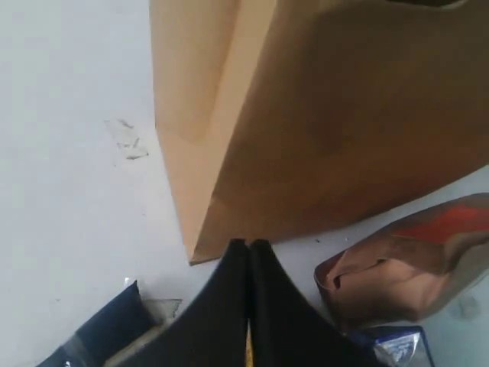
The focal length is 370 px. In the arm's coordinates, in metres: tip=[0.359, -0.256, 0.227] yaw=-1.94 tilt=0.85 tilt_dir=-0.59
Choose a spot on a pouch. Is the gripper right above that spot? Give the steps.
Pouch: pixel (412, 267)
Where the gripper would land: (182, 321)
Offset right in the image ≈ 0.117 m
Offset up in the image ≈ 0.021 m
Image right, in the arm's axes = (cos(yaw), sin(yaw)) = (cos(-1.94), sin(-1.94)) = (-0.361, -0.933)
Image up, in the arm's axes = (-sin(yaw), cos(yaw)) = (0.933, -0.361)
Move = offset right · image right + offset up · image up = 0.117 · (-0.361, -0.933) + 0.021 · (0.933, -0.361) = (-0.023, -0.117) m
Goal = tip + move = (0.359, -0.256) + (-0.023, -0.117) = (0.336, -0.373) m
Length of the move = √((-0.023)² + (-0.117)²) = 0.119 m
Lined up (within 0.02 m)? 0.119 ≥ 0.02, so no
